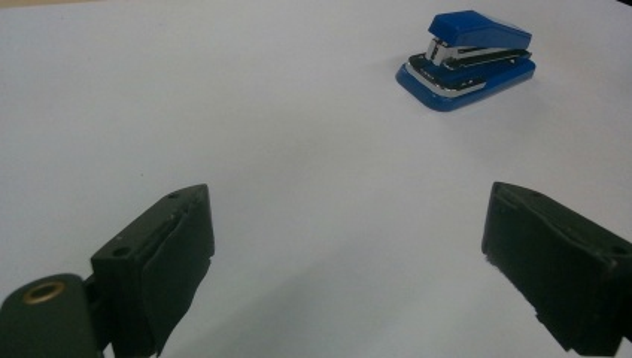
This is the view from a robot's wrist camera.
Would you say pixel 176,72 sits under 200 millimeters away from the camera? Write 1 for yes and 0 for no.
0
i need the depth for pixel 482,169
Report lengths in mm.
211 millimeters or so.
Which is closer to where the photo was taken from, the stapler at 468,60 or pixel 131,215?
It's pixel 131,215.
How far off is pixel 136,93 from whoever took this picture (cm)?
22.3 centimeters, roughly.
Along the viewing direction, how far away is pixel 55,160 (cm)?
Looks like 17.8 centimeters.
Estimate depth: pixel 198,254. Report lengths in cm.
I'd say 8.5 centimeters.
